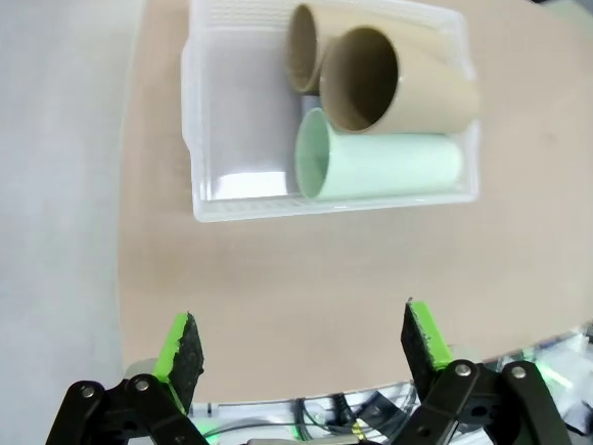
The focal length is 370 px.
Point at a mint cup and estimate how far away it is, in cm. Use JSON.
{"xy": [381, 164], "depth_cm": 31.4}
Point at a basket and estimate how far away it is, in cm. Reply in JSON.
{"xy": [238, 107], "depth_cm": 36.8}
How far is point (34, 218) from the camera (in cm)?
83.3
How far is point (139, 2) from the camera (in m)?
0.86
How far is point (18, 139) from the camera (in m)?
0.81
